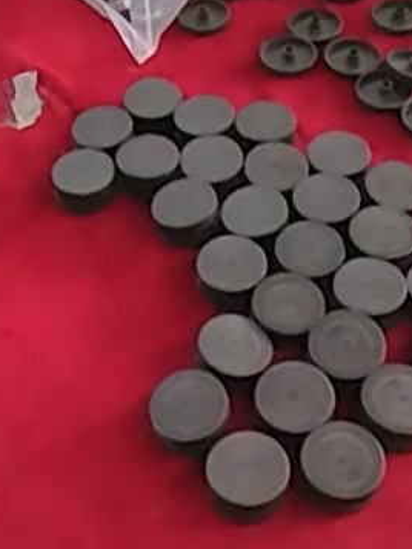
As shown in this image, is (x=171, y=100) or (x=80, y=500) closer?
(x=80, y=500)

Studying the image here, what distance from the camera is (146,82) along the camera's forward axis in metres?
0.55

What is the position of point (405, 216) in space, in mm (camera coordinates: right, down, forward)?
(98, -29, 480)

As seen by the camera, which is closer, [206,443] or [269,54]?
[206,443]

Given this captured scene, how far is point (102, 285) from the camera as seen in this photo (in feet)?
1.55

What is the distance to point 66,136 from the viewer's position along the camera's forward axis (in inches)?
20.82

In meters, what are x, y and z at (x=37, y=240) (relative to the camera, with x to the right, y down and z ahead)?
(-0.086, -0.017, 0.495)

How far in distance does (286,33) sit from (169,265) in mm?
192

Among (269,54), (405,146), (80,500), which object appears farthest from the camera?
(269,54)

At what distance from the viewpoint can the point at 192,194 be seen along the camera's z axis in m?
0.49

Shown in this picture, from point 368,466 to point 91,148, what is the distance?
0.22 meters

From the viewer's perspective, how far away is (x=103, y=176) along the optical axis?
506 mm

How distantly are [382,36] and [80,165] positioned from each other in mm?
210

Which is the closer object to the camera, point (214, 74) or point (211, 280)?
point (211, 280)

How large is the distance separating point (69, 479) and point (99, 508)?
0.77 inches

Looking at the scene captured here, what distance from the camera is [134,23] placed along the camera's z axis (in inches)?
22.73

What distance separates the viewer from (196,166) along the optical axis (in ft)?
1.65

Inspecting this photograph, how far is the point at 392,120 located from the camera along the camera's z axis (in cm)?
54.2

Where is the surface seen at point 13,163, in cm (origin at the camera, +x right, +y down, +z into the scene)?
(-10.6, -6.1, 52.7)

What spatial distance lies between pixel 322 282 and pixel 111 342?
0.10 m

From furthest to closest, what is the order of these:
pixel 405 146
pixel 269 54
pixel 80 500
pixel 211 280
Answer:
1. pixel 269 54
2. pixel 405 146
3. pixel 211 280
4. pixel 80 500

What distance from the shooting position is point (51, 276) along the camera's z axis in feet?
1.58

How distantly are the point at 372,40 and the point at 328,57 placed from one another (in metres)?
0.03
